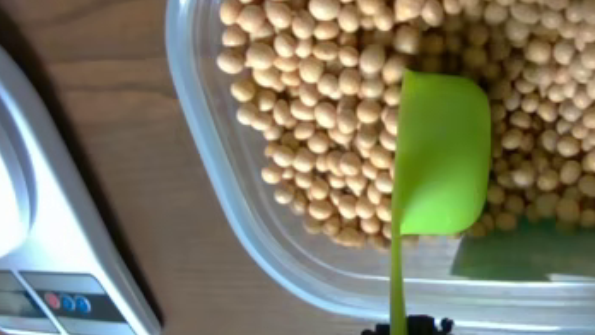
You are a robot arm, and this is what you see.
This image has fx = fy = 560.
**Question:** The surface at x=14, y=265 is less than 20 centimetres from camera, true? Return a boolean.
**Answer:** False

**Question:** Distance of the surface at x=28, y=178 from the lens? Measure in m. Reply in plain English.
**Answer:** Looking through the camera, the surface at x=28, y=178 is about 0.302 metres away.

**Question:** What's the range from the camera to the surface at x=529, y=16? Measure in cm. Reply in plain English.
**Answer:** The z-distance from the camera to the surface at x=529, y=16 is 13.1 centimetres.

